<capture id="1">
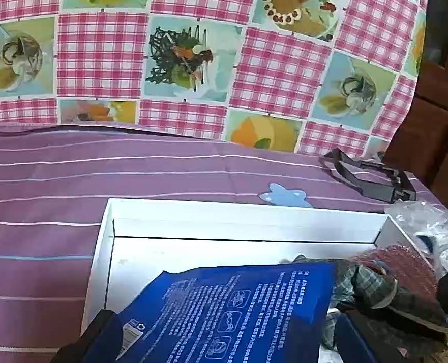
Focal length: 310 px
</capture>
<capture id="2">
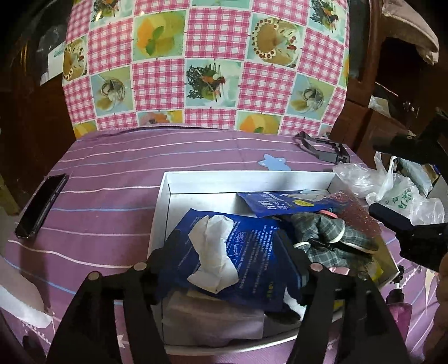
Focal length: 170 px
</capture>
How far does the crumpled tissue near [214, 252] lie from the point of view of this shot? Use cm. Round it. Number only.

13

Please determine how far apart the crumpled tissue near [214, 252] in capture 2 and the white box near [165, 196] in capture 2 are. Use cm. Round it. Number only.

10

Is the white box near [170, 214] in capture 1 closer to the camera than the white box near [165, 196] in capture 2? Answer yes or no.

no

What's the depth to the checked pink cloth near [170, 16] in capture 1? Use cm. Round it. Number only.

35

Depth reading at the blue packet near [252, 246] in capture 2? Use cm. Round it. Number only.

14

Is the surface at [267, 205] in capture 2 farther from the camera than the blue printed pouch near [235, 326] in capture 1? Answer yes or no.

yes

